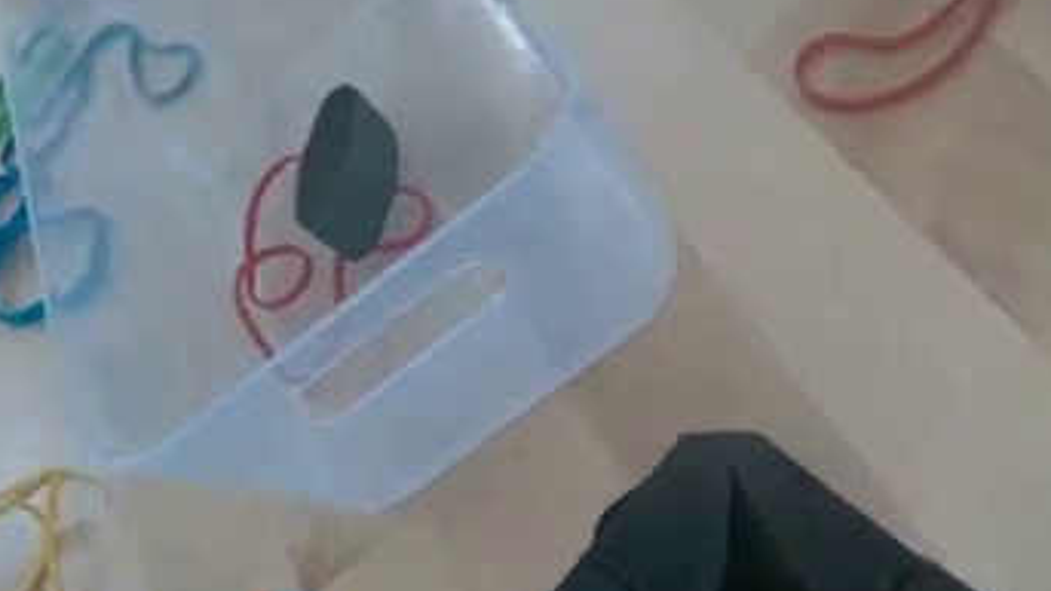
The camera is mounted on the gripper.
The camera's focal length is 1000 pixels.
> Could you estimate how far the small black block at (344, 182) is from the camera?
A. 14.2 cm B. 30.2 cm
B.
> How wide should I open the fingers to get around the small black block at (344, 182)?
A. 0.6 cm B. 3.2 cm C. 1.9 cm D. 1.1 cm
B.
